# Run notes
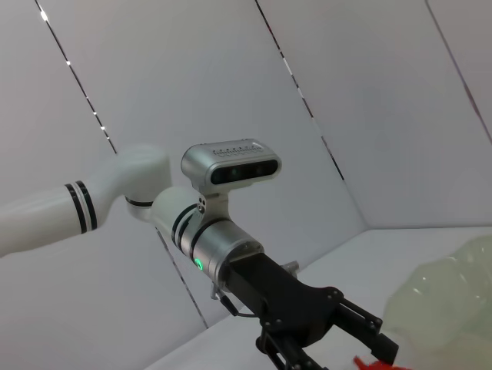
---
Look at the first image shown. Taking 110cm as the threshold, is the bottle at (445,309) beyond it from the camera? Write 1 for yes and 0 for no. 0
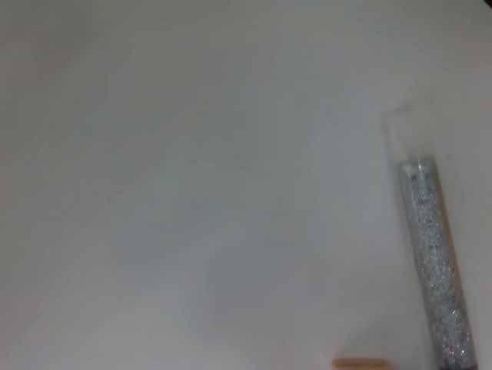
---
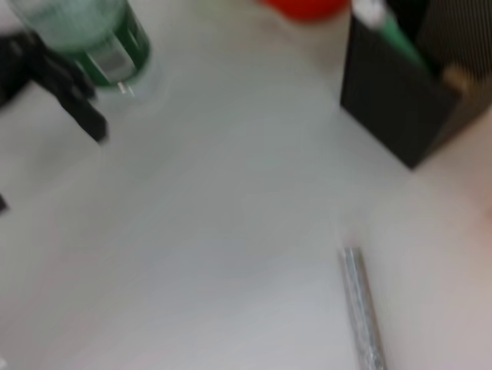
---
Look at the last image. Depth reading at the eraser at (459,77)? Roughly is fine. The camera sees the eraser at (459,77) at a depth of 31cm.
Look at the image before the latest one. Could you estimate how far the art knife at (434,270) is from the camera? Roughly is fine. Measured from the camera, the art knife at (434,270) is 18cm away.
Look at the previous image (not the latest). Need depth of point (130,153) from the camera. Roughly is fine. Measured from the camera, point (130,153) is 20cm away.
